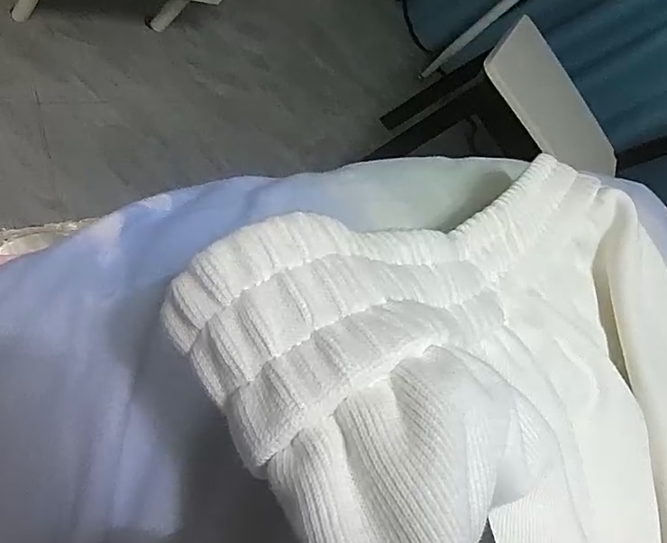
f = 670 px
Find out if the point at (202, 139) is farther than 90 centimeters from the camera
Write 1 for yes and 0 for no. 1
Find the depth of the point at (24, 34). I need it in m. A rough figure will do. 1.03 meters
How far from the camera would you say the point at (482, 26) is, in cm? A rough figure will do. 173 centimeters
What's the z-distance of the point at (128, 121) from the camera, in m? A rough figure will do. 1.12 meters
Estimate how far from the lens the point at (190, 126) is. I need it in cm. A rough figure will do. 121 centimeters
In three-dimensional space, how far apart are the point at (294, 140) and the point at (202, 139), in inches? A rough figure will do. 9 inches
